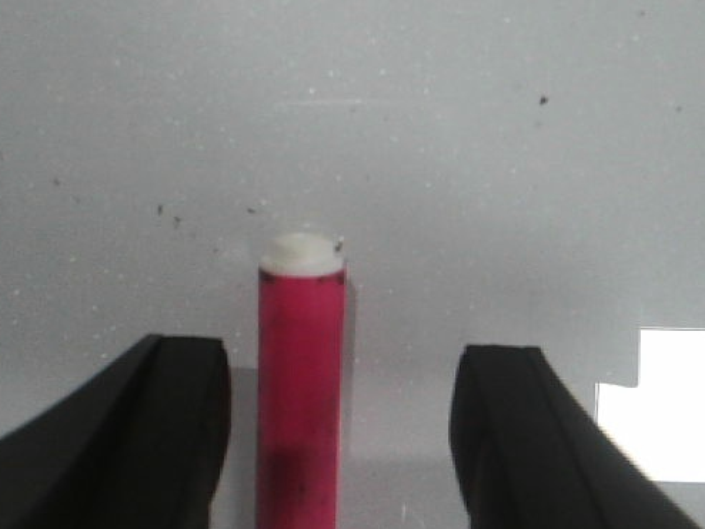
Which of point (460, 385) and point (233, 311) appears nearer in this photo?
point (460, 385)

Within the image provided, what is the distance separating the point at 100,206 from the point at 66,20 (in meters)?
0.034

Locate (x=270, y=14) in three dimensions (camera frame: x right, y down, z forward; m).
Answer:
(-0.015, -0.044, 0.123)

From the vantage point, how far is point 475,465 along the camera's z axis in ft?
0.326

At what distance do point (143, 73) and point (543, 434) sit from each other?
9.0 centimetres

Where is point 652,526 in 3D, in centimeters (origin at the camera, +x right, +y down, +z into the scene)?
(3.2, 2.8, 7.7)

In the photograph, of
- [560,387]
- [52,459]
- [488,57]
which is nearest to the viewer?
[52,459]

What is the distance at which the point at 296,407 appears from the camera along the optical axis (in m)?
0.122

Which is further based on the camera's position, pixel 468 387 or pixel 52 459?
pixel 468 387

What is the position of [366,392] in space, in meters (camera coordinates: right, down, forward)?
(0.003, 0.024, 0.135)

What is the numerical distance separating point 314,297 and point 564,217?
0.048m

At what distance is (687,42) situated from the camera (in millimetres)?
121

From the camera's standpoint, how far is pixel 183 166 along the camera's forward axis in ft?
0.421

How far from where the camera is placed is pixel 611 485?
83 mm

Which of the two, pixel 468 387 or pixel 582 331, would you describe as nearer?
pixel 468 387

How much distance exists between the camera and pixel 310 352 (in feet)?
0.393

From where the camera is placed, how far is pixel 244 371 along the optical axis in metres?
0.135

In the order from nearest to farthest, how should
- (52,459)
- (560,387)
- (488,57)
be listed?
(52,459) → (560,387) → (488,57)

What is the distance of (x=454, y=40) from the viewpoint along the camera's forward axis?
12.3cm

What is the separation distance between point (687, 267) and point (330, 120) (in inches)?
2.73

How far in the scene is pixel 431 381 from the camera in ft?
0.439

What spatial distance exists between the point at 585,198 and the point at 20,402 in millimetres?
113

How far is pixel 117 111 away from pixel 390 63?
5.0 centimetres
